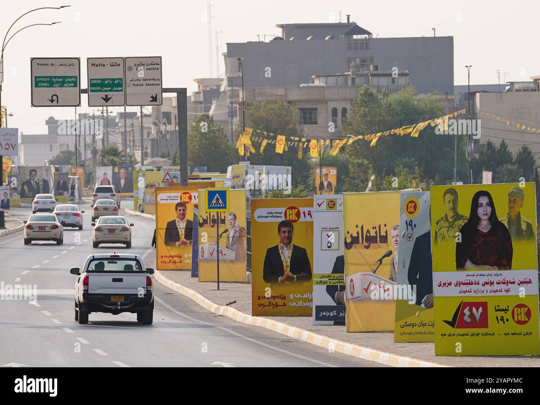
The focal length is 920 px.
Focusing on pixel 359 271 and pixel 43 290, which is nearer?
pixel 359 271

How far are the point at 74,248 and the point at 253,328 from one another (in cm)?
2556

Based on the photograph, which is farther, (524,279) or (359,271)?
(359,271)

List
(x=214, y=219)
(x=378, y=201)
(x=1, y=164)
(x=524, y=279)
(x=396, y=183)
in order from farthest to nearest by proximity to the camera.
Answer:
(x=396, y=183) → (x=1, y=164) → (x=214, y=219) → (x=378, y=201) → (x=524, y=279)

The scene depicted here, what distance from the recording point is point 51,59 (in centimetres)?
3424

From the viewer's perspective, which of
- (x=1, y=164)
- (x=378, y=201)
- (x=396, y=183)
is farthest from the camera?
(x=396, y=183)

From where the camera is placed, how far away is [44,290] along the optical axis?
87.4 feet

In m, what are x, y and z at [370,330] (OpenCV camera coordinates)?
(1.89, 2.41, 17.35)

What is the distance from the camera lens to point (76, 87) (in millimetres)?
34207

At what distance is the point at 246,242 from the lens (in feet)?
96.0

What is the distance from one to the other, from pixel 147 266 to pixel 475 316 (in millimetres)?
22605

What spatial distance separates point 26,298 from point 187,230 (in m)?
10.1

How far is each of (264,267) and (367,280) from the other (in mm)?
3778

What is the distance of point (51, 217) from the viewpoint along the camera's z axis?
152 ft

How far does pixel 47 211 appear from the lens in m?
65.8

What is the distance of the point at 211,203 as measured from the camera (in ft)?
85.2

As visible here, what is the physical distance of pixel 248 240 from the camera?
96.8 ft

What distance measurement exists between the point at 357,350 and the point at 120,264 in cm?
1323

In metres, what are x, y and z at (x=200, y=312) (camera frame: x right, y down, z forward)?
(-1.68, 2.68, 22.50)

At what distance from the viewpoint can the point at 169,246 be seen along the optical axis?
34025 millimetres

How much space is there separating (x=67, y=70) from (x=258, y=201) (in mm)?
16458

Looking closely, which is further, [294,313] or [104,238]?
[104,238]

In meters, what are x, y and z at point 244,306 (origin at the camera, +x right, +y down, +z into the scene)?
(-0.62, 2.53, 22.37)
